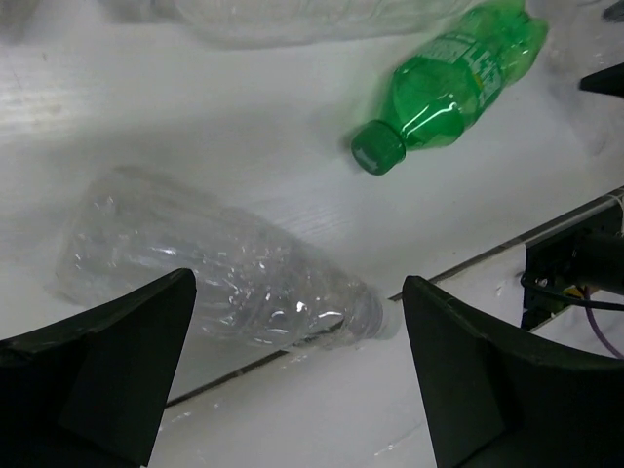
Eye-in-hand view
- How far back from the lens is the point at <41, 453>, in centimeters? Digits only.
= 7.1
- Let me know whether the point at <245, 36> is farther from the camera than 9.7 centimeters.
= Yes
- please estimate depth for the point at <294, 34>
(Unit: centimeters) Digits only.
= 22.8
